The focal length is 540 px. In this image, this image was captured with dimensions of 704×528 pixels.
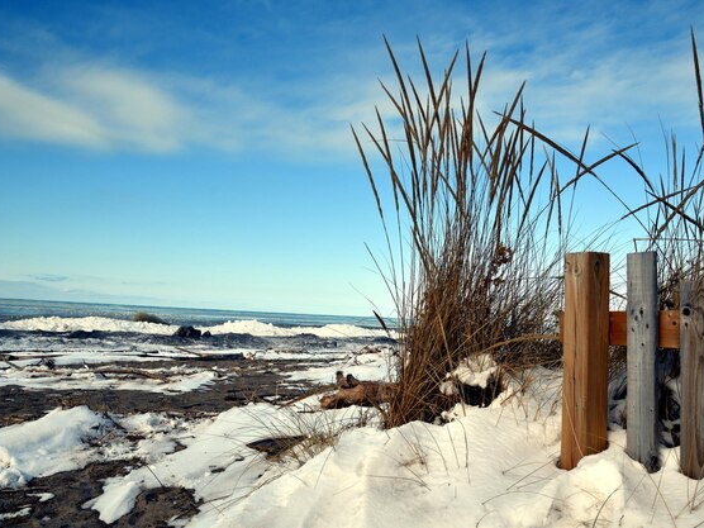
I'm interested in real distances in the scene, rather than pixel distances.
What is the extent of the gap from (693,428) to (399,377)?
121 centimetres

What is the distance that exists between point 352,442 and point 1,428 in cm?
261

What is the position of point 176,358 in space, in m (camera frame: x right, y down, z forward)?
(-2.66, 1.44, 8.28)

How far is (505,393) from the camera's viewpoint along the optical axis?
7.82 feet

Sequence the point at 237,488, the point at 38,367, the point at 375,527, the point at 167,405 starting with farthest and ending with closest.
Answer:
1. the point at 38,367
2. the point at 167,405
3. the point at 237,488
4. the point at 375,527

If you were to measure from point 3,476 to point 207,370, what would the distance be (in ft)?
13.1

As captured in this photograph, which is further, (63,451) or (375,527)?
(63,451)

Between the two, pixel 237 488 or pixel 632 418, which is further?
pixel 237 488

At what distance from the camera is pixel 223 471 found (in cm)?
273

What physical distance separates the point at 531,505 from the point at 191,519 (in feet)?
4.49

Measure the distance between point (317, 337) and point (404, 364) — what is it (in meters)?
12.8

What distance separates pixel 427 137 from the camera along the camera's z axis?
8.07ft

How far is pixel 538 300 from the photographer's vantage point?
2755mm

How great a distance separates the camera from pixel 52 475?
277 centimetres

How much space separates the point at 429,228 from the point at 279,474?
132cm

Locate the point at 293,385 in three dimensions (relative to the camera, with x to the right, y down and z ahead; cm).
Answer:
(-60, 124, 554)

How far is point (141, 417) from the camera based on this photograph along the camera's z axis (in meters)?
3.79

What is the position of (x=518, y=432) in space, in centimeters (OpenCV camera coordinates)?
(69, 69, 221)

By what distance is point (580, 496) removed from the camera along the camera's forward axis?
173 centimetres

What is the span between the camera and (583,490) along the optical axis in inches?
68.7

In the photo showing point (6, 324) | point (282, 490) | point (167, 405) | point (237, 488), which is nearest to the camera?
point (282, 490)

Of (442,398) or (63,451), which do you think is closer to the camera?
(442,398)

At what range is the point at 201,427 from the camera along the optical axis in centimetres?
357
